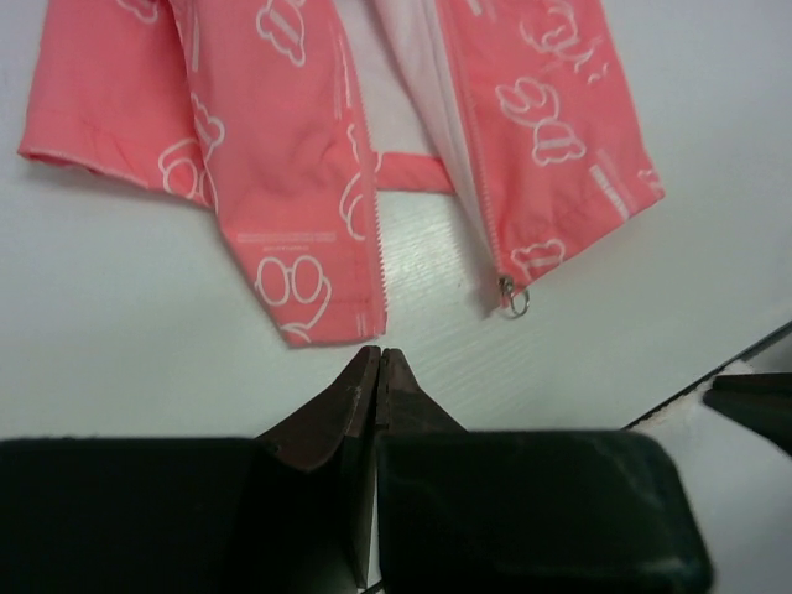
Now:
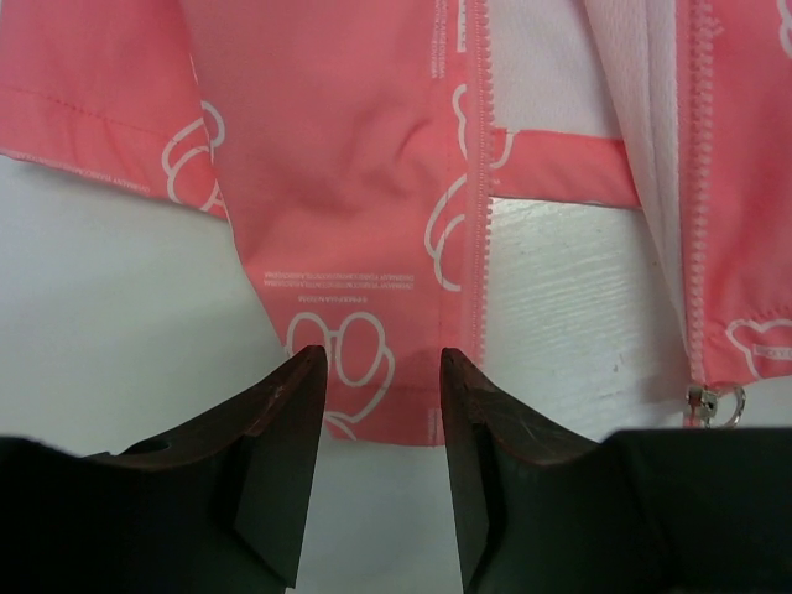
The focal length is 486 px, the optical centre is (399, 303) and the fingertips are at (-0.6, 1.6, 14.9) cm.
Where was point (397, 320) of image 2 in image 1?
[328, 259]
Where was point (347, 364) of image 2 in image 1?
[299, 289]
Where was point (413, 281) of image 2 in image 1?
[335, 236]
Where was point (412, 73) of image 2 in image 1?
[327, 114]
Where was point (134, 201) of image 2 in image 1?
[127, 196]
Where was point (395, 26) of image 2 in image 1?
[315, 88]
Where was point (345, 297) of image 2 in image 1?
[294, 247]
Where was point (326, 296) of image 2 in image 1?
[281, 246]
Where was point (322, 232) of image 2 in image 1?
[275, 206]
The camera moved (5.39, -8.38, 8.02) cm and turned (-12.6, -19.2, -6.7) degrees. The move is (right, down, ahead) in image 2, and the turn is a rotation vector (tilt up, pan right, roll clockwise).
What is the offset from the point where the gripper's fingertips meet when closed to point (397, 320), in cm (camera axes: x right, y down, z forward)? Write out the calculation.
In image 1: (328, 259)
Lens distortion: small
With the camera's turn undone = (328, 259) rotated by (12.6, 19.2, 6.7) degrees = (506, 147)
Shift in y = 147 − 320 = -173 px
Pixels from centre = 147 − 303 = -156 px
Depth = (focal length × move down − pixels from centre × move ahead) ÷ shift = (486 × (-8.38) − (-156) × 8.02) ÷ (-173) = (-4072.68 − (-1251.12)) ÷ (-173) = -2821.56 ÷ (-173) = 16.3 cm
Right of the camera = (x − centre x) × depth ÷ focal length = (397 − 399) × 16.3 ÷ 486 = -0.1 cm
Down from the camera = (y − centre y) × depth ÷ focal length = (320 − 303) × 16.3 ÷ 486 = 0.6 cm
Offset = (right, down, depth) − fingertips = (-0.1, 0.6, 16.3) − (-0.6, 1.6, 14.9) = (0.5, -1.0, 1.4) cm
Would closing now pinch that exact spot? no
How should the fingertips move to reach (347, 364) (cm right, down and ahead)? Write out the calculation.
In image 1: (299, 289)
Lens distortion: small
With the camera's turn undone = (299, 289) rotated by (12.6, 19.2, 6.7) degrees = (472, 177)
Shift in y = 177 − 364 = -187 px
Pixels from centre = 177 − 303 = -126 px
Depth = (focal length × move down − pixels from centre × move ahead) ÷ shift = (486 × (-8.38) − (-126) × 8.02) ÷ (-187) = (-4072.68 − (-1010.52)) ÷ (-187) = -3062.16 ÷ (-187) = 16.4 cm
Right of the camera = (x − centre x) × depth ÷ focal length = (347 − 399) × 16.4 ÷ 486 = -1.8 cm
Down from the camera = (y − centre y) × depth ÷ focal length = (364 − 303) × 16.4 ÷ 486 = 2.1 cm
Offset = (right, down, depth) − fingertips = (-1.8, 2.1, 16.4) − (-0.6, 1.6, 14.9) = (-1.2, 0.5, 1.5) cm
Would closing now pinch that exact spot? maybe
